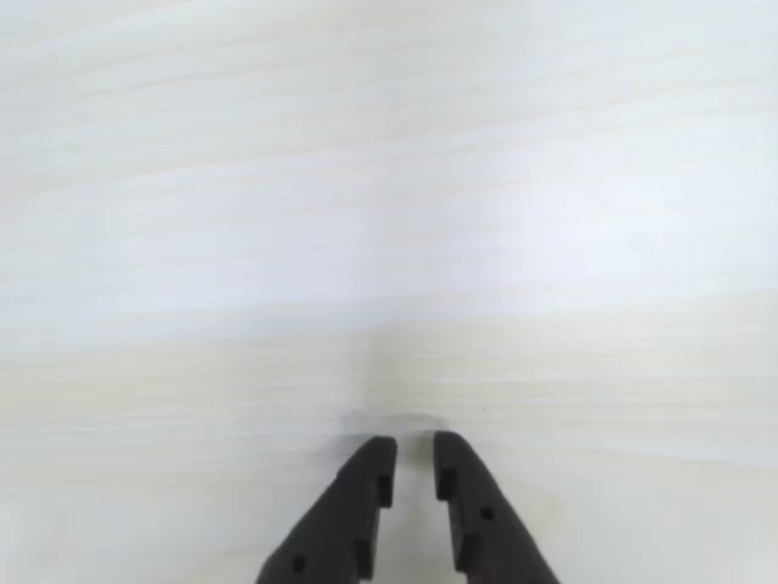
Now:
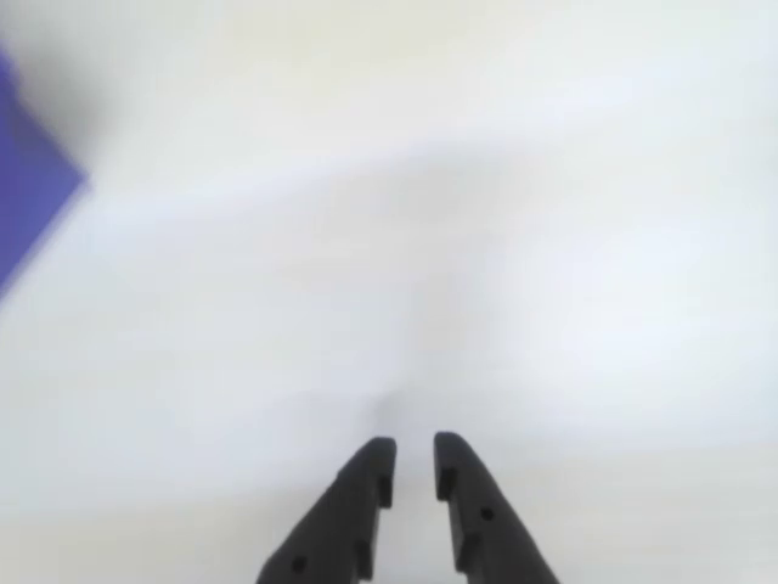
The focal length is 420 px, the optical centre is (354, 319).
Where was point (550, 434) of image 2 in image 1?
[568, 280]
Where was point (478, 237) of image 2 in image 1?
[515, 26]
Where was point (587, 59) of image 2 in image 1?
out of view
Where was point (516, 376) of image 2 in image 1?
[539, 211]
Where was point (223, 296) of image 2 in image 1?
[174, 98]
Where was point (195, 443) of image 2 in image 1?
[152, 282]
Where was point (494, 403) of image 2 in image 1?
[509, 243]
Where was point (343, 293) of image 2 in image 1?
[332, 99]
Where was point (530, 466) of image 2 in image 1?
[540, 314]
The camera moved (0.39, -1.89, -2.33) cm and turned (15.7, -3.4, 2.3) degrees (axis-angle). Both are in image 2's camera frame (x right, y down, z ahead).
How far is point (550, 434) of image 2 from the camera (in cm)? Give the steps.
In image 1: (568, 280)
Lens distortion: small
Corrected for the turn = (568, 280) rotated by (-15.7, 3.4, -2.3) degrees = (603, 387)
Shift in x = 603 - 550 = 53 px
Pixels from centre = 603 - 354 = 249 px
Depth = (focal length * move right - pixels from centre * move ahead) / shift = (420 * 0.39 - 249 * (-2.33)) / 53 = (163.8 - (-580.17)) / 53 = 743.97 / 53 = 14.0 cm
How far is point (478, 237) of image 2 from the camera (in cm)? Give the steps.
In image 1: (515, 26)
Lens distortion: small
Corrected for the turn = (515, 26) rotated by (-15.7, 3.4, -2.3) degrees = (512, 163)
Shift in y = 163 - 237 = -74 px
Pixels from centre = 163 - 319 = -156 px
Depth = (focal length * move down - pixels from centre * move ahead) / shift = (420 * (-1.89) - (-156) * (-2.33)) / (-74) = (-793.8 - 363.48) / (-74) = -1157.28 / (-74) = 15.6 cm
